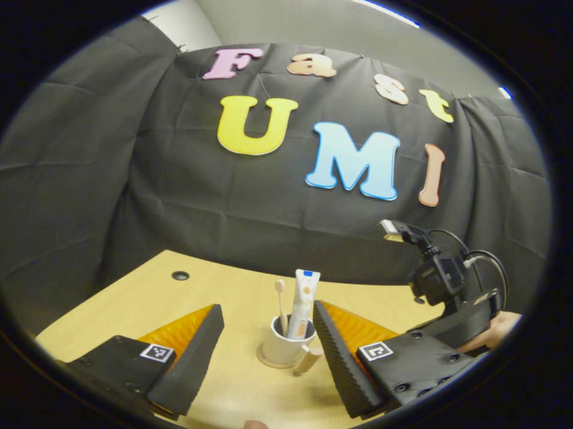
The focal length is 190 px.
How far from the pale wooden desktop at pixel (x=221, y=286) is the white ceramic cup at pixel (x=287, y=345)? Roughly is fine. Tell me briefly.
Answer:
About 15 in.
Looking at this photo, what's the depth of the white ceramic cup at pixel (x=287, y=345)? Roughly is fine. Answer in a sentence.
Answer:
The camera is 11 in from the white ceramic cup at pixel (x=287, y=345).
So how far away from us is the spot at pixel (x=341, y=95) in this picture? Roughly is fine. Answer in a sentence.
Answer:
The camera is 31 in from the spot at pixel (x=341, y=95).
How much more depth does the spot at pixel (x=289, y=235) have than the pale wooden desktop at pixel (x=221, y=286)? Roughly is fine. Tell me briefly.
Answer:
11 in farther.
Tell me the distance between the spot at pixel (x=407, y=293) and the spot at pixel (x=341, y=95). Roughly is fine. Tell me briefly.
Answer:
roughly 46 in
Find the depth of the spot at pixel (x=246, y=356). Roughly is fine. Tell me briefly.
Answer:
Close to 12 in.
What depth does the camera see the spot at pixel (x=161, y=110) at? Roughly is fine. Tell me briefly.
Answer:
Around 30 in.
